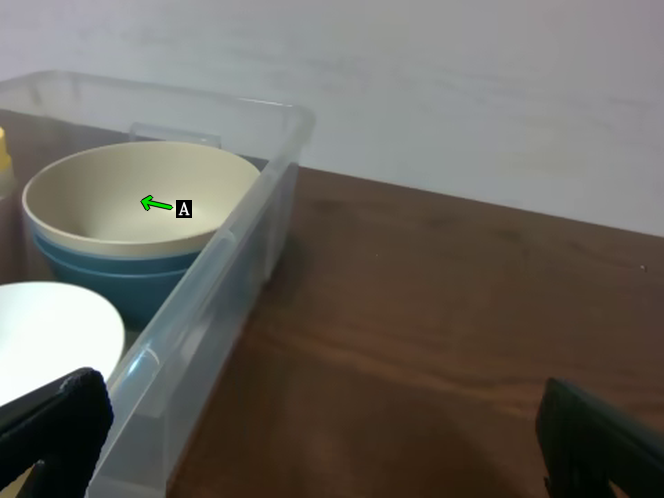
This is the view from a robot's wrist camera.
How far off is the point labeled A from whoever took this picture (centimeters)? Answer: 40.4 cm.
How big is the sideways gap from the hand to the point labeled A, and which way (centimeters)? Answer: Left by 15.9 cm.
